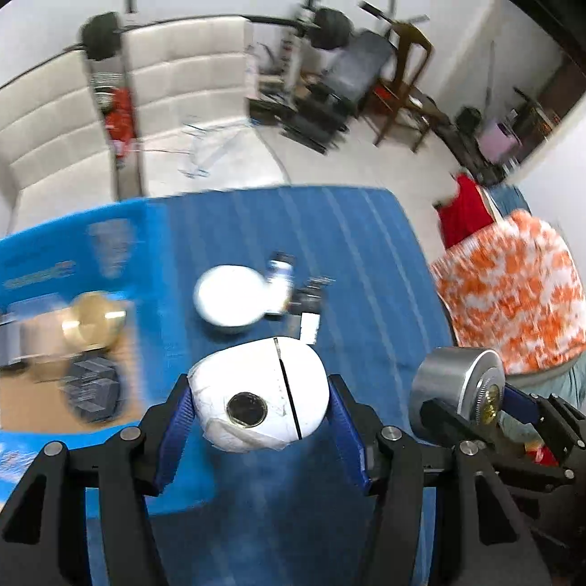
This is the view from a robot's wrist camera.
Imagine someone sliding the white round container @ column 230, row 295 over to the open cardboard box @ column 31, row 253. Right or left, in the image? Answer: Left.
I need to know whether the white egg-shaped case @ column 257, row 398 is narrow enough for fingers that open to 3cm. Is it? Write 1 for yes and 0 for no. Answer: 0
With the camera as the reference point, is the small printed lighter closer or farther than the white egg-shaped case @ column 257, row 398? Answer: Farther.
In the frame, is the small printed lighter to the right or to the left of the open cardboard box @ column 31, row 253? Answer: Right.
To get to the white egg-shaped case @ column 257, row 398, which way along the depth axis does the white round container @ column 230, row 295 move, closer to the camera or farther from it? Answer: Closer.
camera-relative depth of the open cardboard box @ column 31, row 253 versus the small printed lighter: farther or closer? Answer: Closer.
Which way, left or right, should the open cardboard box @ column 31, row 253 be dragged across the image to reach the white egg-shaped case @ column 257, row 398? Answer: Right.
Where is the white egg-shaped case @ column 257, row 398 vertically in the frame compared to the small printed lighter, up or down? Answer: Down.
